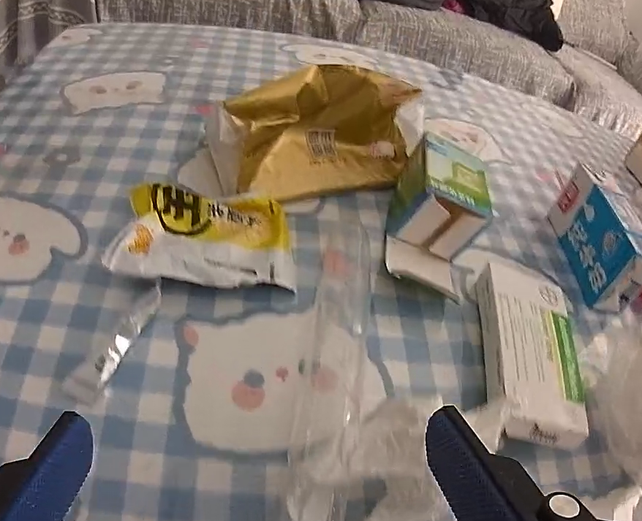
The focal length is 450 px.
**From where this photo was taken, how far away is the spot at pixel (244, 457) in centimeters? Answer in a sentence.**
The camera is separated from the spot at pixel (244, 457) by 18.1 cm.

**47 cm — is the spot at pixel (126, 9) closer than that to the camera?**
No

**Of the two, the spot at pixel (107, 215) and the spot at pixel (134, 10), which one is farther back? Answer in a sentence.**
Comparing how far the spot at pixel (107, 215) and the spot at pixel (134, 10) are from the camera, the farther is the spot at pixel (134, 10).

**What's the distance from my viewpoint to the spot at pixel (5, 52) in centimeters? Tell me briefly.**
The spot at pixel (5, 52) sits 84.0 cm from the camera.

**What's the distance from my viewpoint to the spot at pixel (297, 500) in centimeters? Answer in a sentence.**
The camera's distance to the spot at pixel (297, 500) comes out to 17.3 cm.

